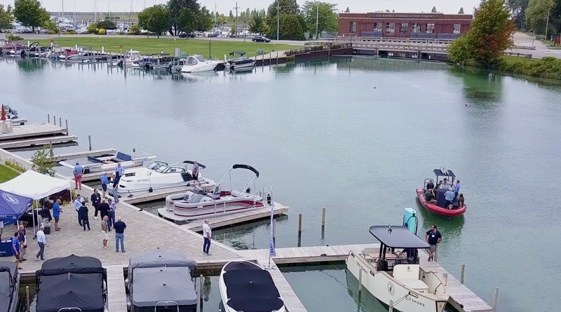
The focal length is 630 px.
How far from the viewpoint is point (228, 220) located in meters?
30.3

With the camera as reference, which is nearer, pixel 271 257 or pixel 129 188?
pixel 271 257

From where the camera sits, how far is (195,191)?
3148 centimetres

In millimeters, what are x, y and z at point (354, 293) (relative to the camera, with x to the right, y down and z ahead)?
(2887, 5364, 24594)

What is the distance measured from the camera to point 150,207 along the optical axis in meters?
33.1

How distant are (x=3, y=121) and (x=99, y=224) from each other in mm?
23265

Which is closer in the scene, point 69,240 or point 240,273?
point 240,273

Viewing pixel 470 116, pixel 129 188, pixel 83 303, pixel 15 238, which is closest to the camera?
pixel 83 303

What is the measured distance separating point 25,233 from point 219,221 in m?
9.14

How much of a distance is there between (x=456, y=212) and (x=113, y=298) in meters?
18.9

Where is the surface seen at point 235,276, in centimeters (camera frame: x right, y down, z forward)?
(-149, 397, 2077)

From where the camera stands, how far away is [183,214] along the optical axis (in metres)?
29.9

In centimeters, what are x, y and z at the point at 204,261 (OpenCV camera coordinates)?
(-289, 403, 2397)

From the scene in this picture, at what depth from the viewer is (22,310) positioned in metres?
20.9

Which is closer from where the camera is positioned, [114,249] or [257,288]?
[257,288]

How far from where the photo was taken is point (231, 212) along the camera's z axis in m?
30.9

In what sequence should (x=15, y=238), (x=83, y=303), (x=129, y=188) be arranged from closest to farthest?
1. (x=83, y=303)
2. (x=15, y=238)
3. (x=129, y=188)

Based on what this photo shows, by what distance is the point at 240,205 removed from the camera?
31.1 metres

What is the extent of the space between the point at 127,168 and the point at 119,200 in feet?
20.0

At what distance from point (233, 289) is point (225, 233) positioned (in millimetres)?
10217

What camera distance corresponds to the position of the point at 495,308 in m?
21.8

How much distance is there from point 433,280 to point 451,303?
1405 mm

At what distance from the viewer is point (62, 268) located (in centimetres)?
1994
